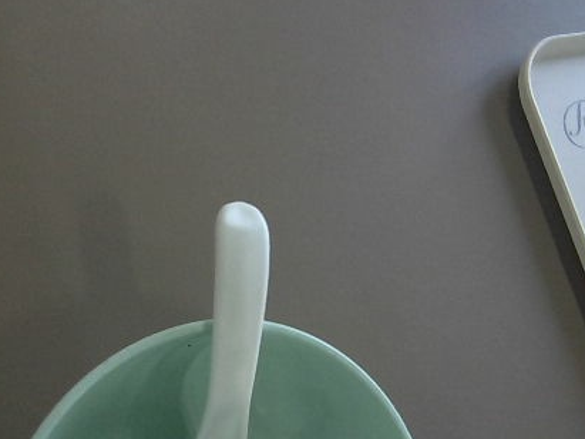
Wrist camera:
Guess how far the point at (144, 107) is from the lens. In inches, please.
11.0
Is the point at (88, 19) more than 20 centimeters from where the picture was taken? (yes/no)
Yes.
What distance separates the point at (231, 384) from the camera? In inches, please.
8.8
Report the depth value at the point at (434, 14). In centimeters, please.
35.4
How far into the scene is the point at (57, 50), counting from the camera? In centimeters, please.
27.3
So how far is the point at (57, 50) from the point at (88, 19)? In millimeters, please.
20
